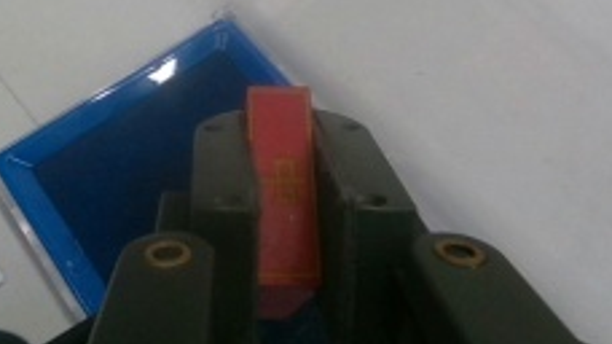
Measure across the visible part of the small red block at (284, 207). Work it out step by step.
Actual size ≈ 3.9 cm
Opposite edges: (277, 88), (292, 313)
Size in pixels = √((292 − 277)² + (313 − 88)²) = 225 px
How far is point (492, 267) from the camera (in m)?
0.07
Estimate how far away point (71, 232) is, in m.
0.15
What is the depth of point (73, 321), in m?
0.16
